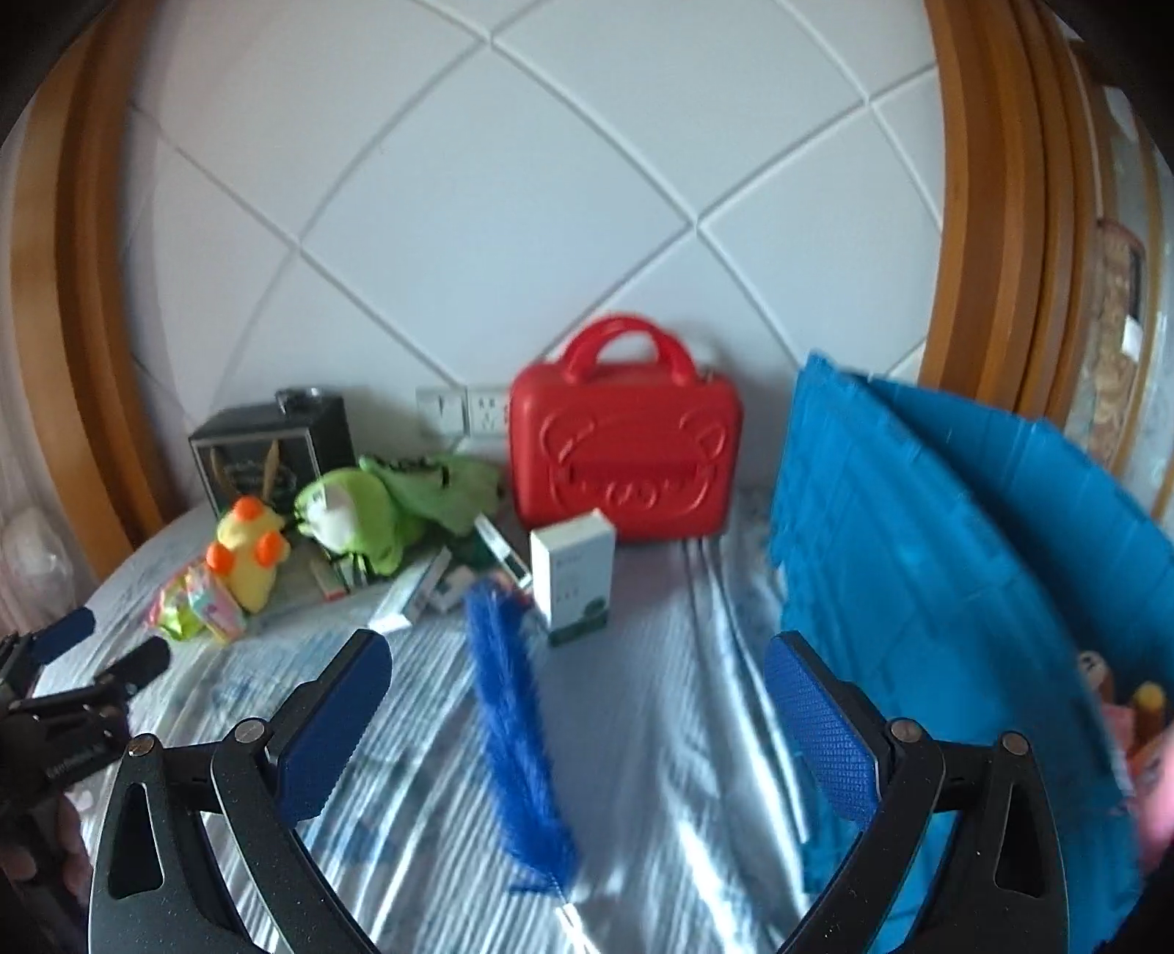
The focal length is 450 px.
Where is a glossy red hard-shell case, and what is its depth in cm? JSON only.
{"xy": [624, 456], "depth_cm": 52.9}
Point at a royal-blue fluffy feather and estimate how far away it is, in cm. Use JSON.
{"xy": [514, 727], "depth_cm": 35.3}
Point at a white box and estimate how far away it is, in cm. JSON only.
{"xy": [574, 580], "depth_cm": 43.1}
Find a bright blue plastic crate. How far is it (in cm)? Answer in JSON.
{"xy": [940, 544], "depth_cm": 16.9}
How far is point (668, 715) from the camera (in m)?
0.393
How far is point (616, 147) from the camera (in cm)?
47.0
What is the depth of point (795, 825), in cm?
27.5
